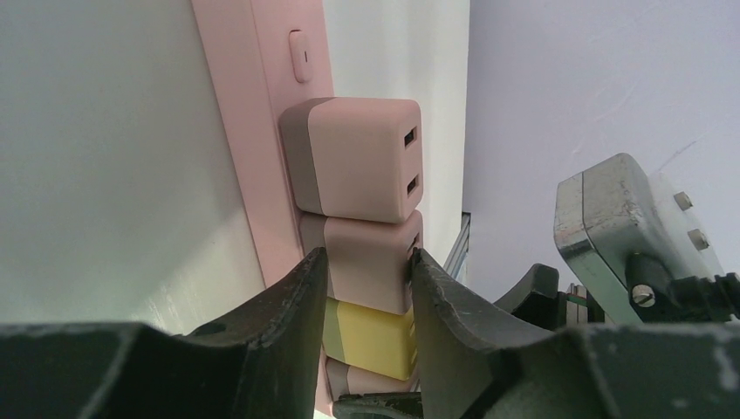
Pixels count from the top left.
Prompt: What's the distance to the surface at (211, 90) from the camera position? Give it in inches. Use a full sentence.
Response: Along the camera's viewing axis, the surface at (211, 90) is 5.4 inches out.

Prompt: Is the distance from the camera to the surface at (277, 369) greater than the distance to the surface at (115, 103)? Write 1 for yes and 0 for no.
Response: 0

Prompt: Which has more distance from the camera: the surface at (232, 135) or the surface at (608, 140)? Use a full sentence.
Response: Measured from the camera, the farther of the surface at (608, 140) and the surface at (232, 135) is the surface at (608, 140).

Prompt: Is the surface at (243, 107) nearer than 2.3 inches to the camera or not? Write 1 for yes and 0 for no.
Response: 0

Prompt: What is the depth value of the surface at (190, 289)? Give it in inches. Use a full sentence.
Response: The camera's distance to the surface at (190, 289) comes out to 5.6 inches.

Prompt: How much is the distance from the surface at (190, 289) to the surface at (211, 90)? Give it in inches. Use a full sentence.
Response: Going straight from the surface at (190, 289) to the surface at (211, 90) covers 3.0 inches.

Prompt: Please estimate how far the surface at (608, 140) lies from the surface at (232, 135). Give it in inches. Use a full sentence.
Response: The surface at (608, 140) and the surface at (232, 135) sit about 22.9 inches from each other.

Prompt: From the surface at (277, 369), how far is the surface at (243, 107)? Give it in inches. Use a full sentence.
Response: distance from the surface at (277, 369) to the surface at (243, 107) is roughly 3.9 inches

